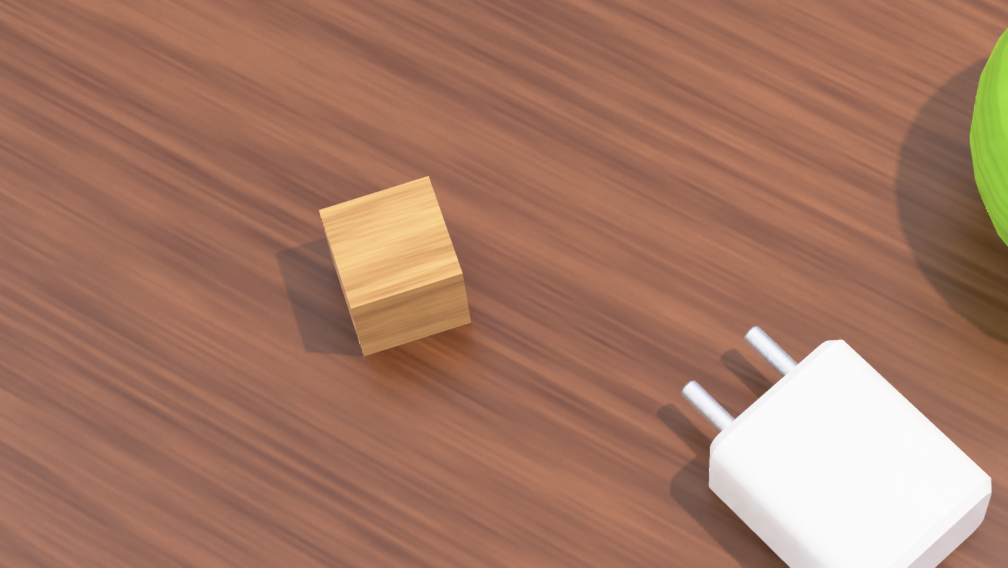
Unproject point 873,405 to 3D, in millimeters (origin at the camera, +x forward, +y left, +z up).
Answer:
(530, -78, -25)

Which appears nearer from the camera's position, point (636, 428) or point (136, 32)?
point (636, 428)

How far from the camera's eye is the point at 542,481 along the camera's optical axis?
1.821 ft

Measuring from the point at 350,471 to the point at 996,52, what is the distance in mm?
167

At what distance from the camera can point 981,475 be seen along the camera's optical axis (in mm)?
523

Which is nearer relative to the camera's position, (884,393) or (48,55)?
(884,393)

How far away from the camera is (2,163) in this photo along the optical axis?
598mm

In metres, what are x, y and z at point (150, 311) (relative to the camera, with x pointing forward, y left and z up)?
(0.579, 0.081, -0.006)

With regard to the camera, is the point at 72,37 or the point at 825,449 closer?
the point at 825,449

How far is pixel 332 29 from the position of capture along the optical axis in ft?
2.00

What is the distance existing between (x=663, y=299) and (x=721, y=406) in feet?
0.12

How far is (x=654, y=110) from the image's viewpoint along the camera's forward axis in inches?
23.37

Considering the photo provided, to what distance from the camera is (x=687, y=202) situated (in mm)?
583

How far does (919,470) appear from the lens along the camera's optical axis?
1.717ft

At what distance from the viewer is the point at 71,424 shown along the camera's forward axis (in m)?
0.57

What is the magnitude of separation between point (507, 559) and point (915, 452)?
91mm

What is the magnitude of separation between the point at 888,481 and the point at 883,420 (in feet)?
0.04

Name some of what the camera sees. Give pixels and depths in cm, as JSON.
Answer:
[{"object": "plug", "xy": [841, 466], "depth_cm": 52.5}]
